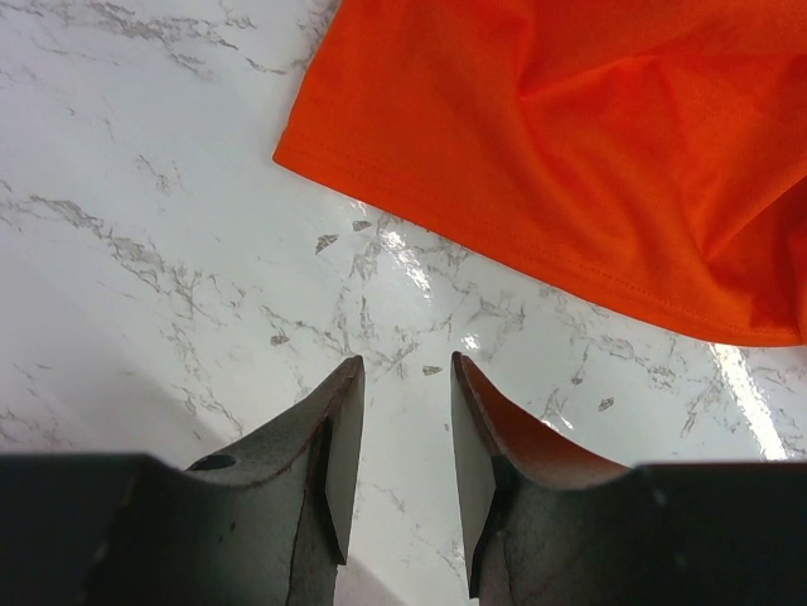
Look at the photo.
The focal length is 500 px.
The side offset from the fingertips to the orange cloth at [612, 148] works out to 9.0 centimetres right.
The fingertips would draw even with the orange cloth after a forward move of 11.0 centimetres.
